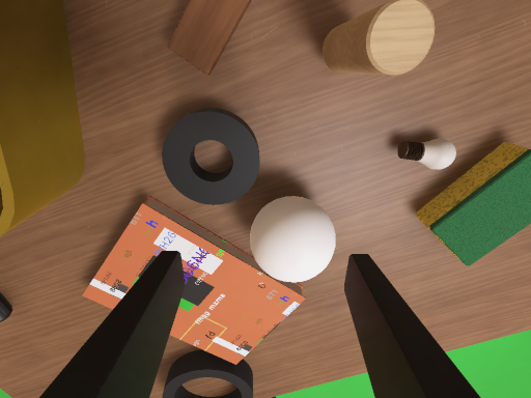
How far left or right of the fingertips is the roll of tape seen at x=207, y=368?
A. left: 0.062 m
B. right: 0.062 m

A

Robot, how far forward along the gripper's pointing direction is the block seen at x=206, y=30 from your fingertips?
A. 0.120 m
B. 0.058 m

A

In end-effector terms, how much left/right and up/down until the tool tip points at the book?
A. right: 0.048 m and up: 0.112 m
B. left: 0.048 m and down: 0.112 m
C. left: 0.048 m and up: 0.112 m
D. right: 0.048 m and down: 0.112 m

B

